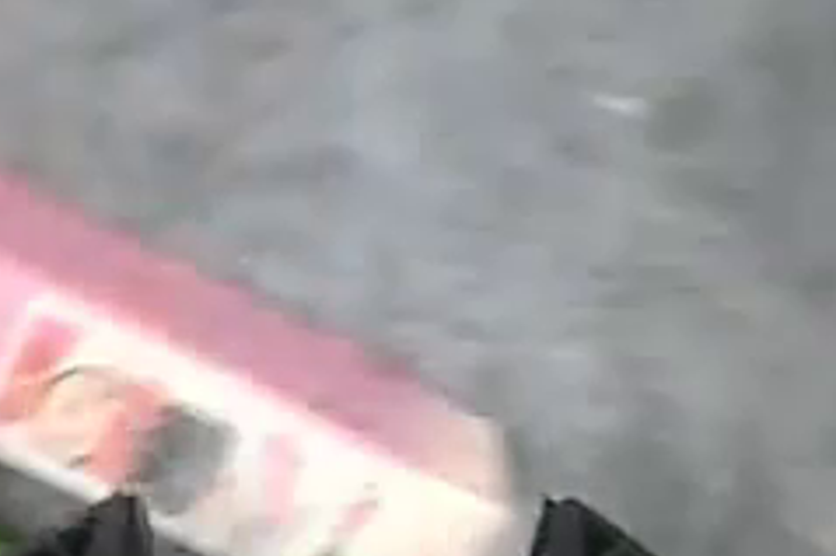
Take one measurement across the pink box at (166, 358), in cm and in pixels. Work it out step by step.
True size ≈ 2.0 cm
Endpoints: (105, 489), (204, 277)
Apparent size = √((204 − 105)² + (489 − 277)²) = 234 px
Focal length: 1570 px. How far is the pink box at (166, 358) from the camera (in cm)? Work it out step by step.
Distance from the camera = focal length × true size ÷ apparent size = 1570 × 2.0 ÷ 234 = 13.4 cm
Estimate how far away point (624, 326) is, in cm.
13.8
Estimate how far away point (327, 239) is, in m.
0.135
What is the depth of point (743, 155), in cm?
13.1
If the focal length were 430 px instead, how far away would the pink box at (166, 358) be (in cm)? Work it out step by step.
Distance from the camera = focal length × true size ÷ apparent size = 430 × 2.0 ÷ 234 = 3.7 cm
